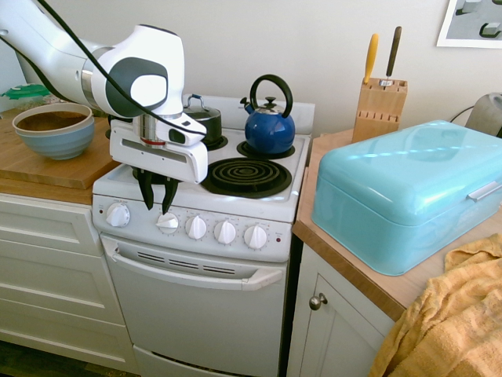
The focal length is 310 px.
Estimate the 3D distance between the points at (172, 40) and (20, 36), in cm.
19.5
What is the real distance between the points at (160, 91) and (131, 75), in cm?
5.6
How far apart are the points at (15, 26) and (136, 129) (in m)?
0.210
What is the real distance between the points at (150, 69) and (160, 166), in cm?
19.8
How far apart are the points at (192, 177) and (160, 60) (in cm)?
20.6
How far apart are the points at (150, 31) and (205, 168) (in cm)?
23.7
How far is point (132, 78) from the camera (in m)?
0.418
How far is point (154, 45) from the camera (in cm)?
46.1
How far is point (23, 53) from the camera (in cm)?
41.6
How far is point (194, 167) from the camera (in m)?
0.563
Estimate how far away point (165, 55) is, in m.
0.478
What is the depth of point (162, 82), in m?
0.465
